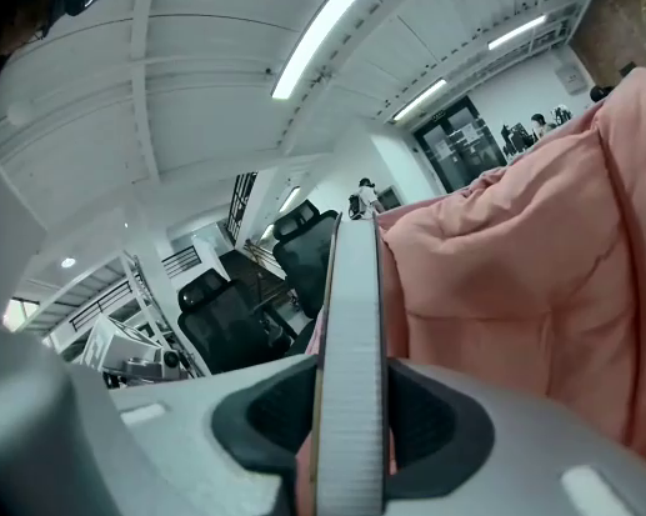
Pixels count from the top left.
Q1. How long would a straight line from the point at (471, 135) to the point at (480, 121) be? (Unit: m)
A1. 0.37 m

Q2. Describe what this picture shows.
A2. A gripper holds a thick, book-like object upright beside a puffy pink item, in a white room with black mesh office chairs and a few people in the background.

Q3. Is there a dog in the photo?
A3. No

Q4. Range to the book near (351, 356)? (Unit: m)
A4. 0.09 m

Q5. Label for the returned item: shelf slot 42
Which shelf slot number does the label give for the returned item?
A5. The label gives shelf slot 42.

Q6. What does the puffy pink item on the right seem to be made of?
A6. Soft padded fabric

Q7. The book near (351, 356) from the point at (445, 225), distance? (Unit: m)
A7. 0.23 m

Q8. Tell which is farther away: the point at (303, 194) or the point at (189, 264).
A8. The point at (189, 264)

